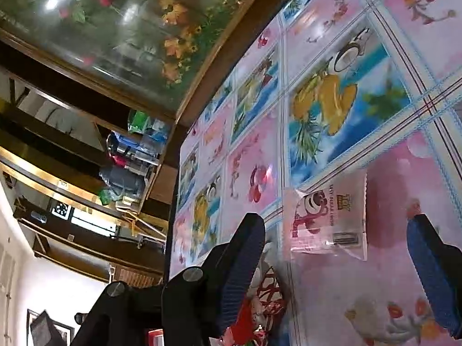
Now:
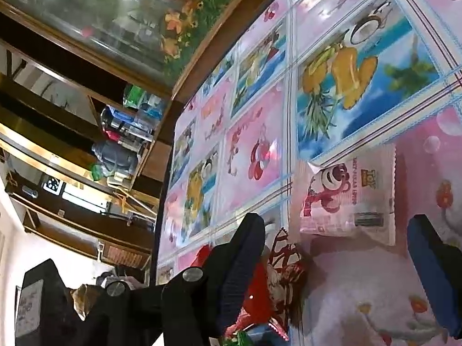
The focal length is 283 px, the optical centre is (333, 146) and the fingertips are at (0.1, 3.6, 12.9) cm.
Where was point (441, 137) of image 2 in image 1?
[410, 159]
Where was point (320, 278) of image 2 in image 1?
[311, 290]
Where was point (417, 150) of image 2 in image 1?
[390, 172]
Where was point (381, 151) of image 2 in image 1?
[356, 176]
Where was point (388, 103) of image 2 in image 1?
[366, 129]
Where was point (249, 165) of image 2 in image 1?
[249, 189]
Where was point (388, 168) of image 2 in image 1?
[360, 192]
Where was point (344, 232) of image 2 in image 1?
[326, 250]
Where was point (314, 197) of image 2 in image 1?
[299, 220]
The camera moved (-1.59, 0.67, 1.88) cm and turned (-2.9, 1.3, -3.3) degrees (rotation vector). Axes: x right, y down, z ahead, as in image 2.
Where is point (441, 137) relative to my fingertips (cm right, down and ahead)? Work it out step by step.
In image 1: (410, 159)
Lens distortion: too large to triangulate
Depth by eye ≈ 14.2 cm
Right of the camera ≈ 5.7 cm
Down from the camera ≈ -0.4 cm
From the fingertips = (right, down, depth) − fingertips = (5.7, -0.4, 14.2) − (0.1, 3.6, 12.9) = (5.6, -4.0, 1.3) cm
Would the fingertips close on that exact spot? no
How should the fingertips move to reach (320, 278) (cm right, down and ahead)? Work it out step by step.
In image 1: (311, 290)
Lens distortion: large, but it mostly cancels out here
Corrected for the turn = (311, 290) rotated by (2.9, -1.3, 3.3) degrees = (297, 271)
Shift in x = 297 − 320 = -23 px
Pixels from centre = 297 − 333 = -36 px
Depth = (focal length × move right − pixels from centre × move ahead) / shift = (283 × (-1.59) − (-36) × 1.88) / (-23) = (-449.97 − (-67.68)) / (-23) = -382.29 / (-23) = 16.6 cm
Right of the camera ≈ -0.8 cm
Down from the camera ≈ 8.5 cm
From the fingertips = (right, down, depth) − fingertips = (-0.8, 8.5, 16.6) − (0.1, 3.6, 12.9) = (-0.9, 4.9, 3.7) cm
Would the fingertips close on that exact spot? no
